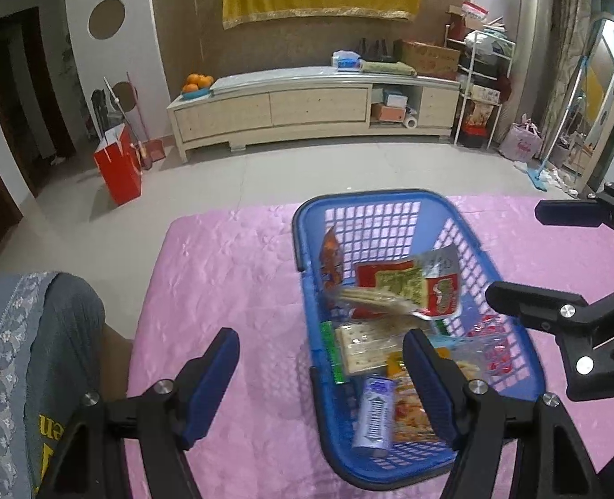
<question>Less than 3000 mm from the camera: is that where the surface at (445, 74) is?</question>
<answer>yes</answer>
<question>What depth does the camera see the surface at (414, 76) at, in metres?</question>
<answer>about 1.264 m</answer>
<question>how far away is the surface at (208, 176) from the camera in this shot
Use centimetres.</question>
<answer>about 138.0 cm</answer>
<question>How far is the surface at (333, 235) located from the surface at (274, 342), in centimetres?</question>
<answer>about 14.4 cm</answer>
